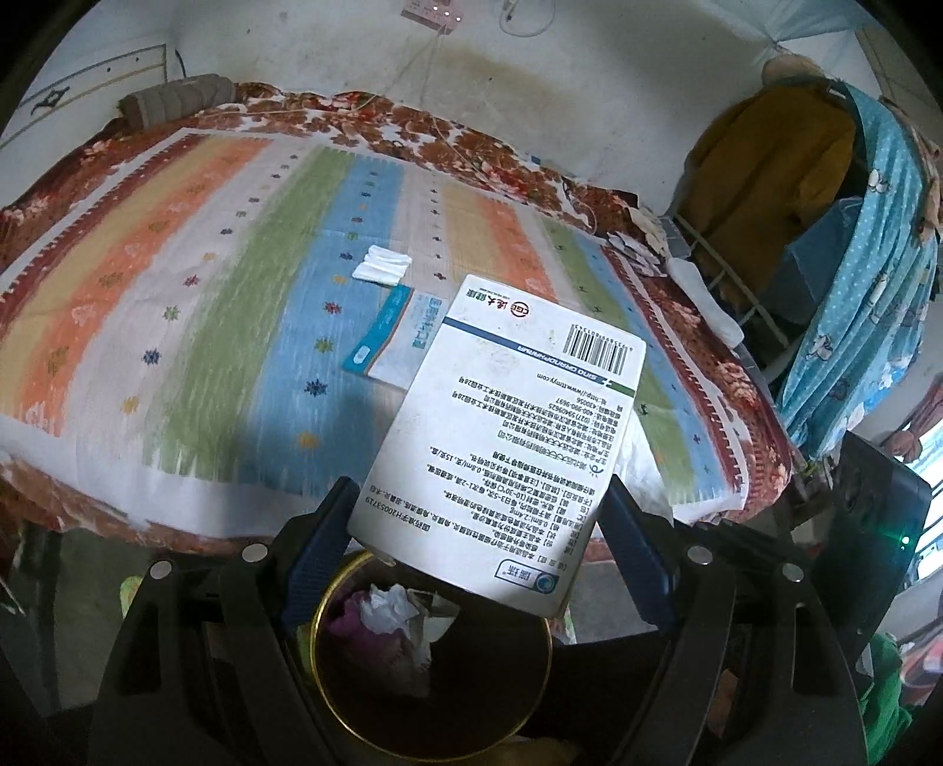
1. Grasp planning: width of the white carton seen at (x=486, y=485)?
6.8cm.
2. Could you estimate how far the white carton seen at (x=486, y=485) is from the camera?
10.3cm.
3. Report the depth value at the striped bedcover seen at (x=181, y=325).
28.3cm.
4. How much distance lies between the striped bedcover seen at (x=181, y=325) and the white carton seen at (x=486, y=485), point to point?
37.4cm.
